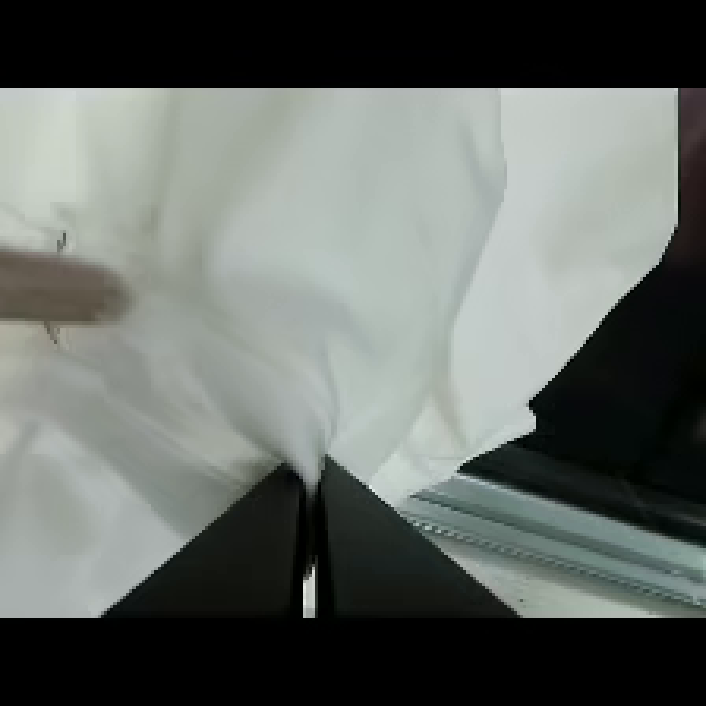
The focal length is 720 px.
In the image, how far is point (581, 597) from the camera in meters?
0.402

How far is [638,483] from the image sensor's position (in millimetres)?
380

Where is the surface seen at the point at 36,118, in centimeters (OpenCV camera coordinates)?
(-10.4, -10.5, 27.8)

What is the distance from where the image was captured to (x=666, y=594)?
0.407 meters

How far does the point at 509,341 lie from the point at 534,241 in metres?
0.047

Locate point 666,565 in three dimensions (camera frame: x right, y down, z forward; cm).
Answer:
(19.9, 9.6, 40.1)

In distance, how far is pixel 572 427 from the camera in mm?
366

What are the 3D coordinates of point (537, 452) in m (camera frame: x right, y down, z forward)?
(0.119, 0.031, 0.373)

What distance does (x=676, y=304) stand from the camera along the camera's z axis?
1.100ft

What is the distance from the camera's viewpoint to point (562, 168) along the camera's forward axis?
30.4 cm

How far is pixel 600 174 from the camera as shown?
30.6cm

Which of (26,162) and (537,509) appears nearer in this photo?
(26,162)

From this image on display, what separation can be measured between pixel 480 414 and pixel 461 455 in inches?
0.91

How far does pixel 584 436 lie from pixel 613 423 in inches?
0.59

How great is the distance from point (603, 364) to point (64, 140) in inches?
10.29

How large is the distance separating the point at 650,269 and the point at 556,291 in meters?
0.042

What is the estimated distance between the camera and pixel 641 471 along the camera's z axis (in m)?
0.377

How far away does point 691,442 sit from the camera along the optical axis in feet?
1.209

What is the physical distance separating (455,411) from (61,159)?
0.202m
